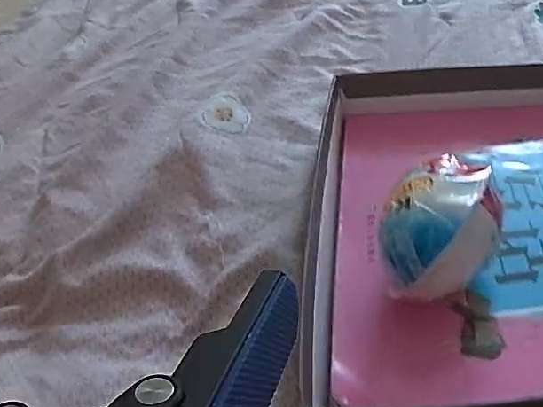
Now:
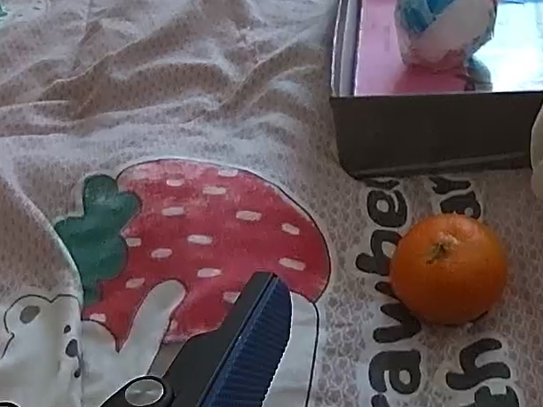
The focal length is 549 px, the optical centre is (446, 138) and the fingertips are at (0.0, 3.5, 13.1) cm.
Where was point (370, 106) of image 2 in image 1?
out of view
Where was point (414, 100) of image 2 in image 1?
out of view
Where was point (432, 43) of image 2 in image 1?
[423, 291]
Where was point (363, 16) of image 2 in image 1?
[343, 198]
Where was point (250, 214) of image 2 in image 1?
out of view
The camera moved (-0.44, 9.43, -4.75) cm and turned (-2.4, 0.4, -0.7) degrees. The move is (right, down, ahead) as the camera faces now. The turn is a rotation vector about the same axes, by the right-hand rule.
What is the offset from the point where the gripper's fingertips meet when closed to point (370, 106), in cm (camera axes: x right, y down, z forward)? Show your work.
Same point in image 1: out of view, so can't triangulate
Depth ~ 20.8 cm
Right of the camera = (x - centre x) * depth / focal length = (370 - 446) * 20.8 / 549 = -2.9 cm
Down from the camera = (y - centre y) * depth / focal length = (106 - 138) * 20.8 / 549 = -1.2 cm
Offset = (right, down, depth) - fingertips = (-2.9, -1.2, 20.8) - (0.0, 3.5, 13.1) = (-2.9, -4.7, 7.7) cm
Between the fingers? no
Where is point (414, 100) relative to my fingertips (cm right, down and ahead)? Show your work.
Same point in image 1: out of view, so can't triangulate
Depth ~ 20.7 cm
Right of the camera = (x - centre x) * depth / focal length = (414 - 446) * 20.7 / 549 = -1.2 cm
Down from the camera = (y - centre y) * depth / focal length = (100 - 138) * 20.7 / 549 = -1.4 cm
Offset = (right, down, depth) - fingertips = (-1.2, -1.4, 20.7) - (0.0, 3.5, 13.1) = (-1.2, -4.9, 7.6) cm
Between the fingers? no
